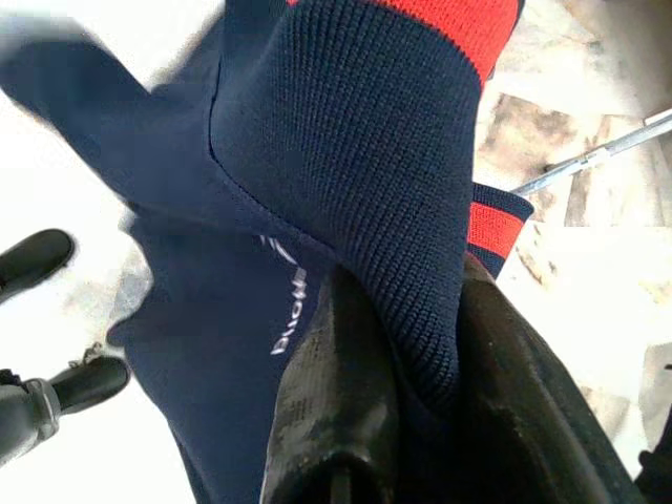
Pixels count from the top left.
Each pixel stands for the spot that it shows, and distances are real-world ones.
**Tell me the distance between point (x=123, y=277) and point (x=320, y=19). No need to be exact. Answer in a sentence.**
They're about 75 cm apart.

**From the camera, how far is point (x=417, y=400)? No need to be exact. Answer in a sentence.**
It's about 6 cm away.

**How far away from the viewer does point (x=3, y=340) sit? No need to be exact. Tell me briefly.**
65 cm from the camera.

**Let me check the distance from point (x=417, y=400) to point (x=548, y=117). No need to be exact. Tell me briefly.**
Estimated: 119 cm.

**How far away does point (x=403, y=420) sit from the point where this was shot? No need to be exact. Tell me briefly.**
Depth: 6 cm.

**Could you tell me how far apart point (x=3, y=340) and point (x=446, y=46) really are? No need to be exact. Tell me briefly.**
Around 81 cm.

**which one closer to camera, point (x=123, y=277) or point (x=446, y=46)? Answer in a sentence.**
That's point (x=446, y=46).

